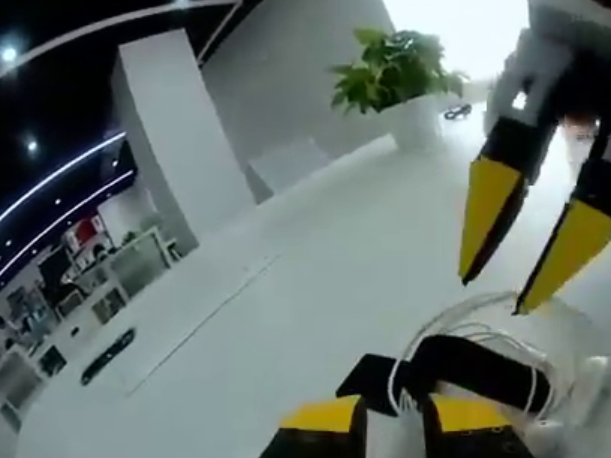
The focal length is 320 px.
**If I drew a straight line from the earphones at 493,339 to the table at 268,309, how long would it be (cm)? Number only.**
21.7

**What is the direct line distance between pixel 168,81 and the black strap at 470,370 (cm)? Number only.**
293.4

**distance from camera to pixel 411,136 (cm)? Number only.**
75.3

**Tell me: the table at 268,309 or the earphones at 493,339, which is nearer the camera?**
earphones

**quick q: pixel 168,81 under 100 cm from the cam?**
nope

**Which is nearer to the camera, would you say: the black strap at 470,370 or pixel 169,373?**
black strap at 470,370

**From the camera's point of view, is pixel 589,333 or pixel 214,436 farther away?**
pixel 214,436

